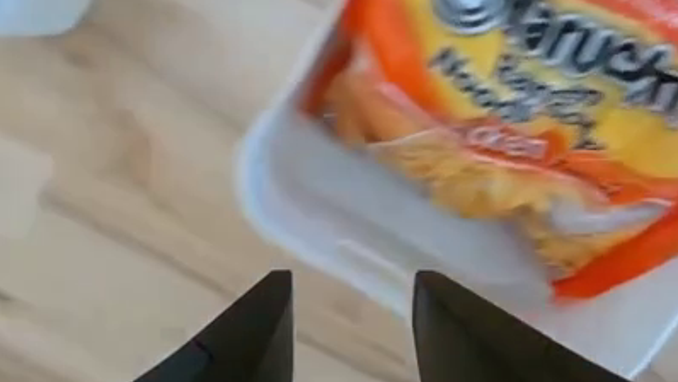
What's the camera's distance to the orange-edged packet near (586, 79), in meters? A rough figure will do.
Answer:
0.16 m
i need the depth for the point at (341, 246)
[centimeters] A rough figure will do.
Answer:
25 cm
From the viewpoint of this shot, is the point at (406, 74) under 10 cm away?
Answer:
no
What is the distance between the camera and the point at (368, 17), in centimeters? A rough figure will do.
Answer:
17 cm
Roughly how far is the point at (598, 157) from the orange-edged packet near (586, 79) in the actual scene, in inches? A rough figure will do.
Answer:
1 in
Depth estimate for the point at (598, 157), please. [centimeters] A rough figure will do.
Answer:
17 cm
